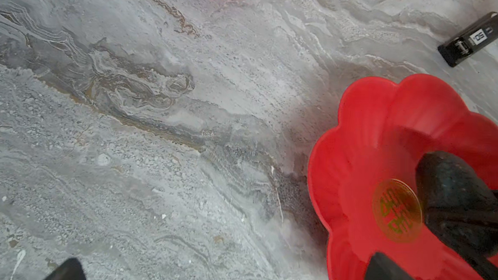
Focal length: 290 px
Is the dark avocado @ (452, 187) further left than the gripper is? No
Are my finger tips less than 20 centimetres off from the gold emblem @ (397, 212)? No
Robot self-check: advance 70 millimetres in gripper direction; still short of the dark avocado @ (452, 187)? Yes
